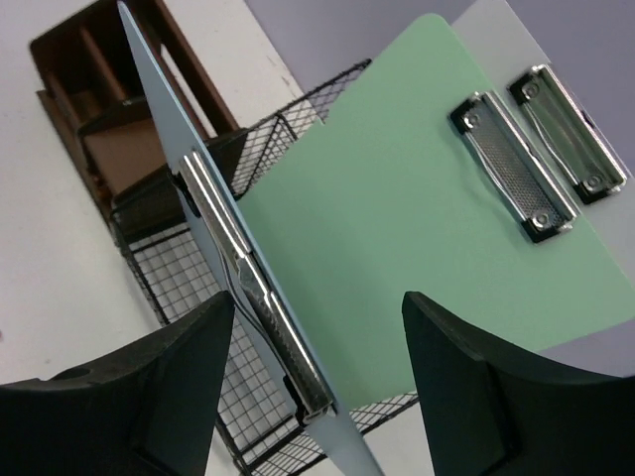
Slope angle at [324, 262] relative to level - 64°
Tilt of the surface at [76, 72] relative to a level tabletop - 87°
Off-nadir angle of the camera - 29°
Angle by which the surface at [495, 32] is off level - 69°
